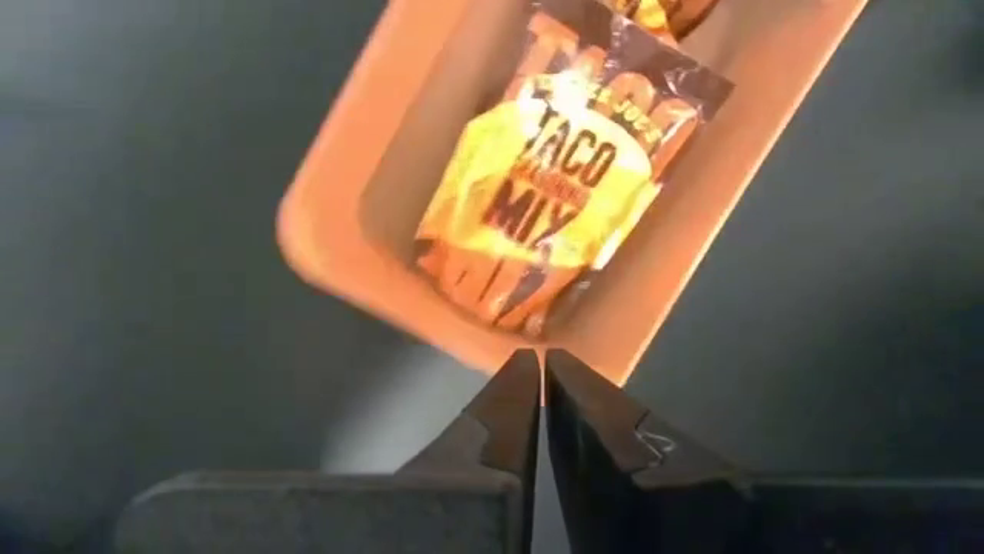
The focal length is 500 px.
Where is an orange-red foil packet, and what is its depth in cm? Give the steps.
Pixel: (565, 154)
Endpoints: (476, 117), (636, 222)
Span in the image = sqrt((636 - 476)^2 + (222 - 117)^2) = 191 px
Actual span: about 7.4 cm
Distance = focal length * actual span / span in the image = 500 * 7.4 / 191 = 19.4 cm
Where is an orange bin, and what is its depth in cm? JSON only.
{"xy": [357, 199], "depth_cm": 21.1}
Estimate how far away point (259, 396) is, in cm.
23.8
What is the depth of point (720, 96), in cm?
18.2
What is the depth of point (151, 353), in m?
0.232
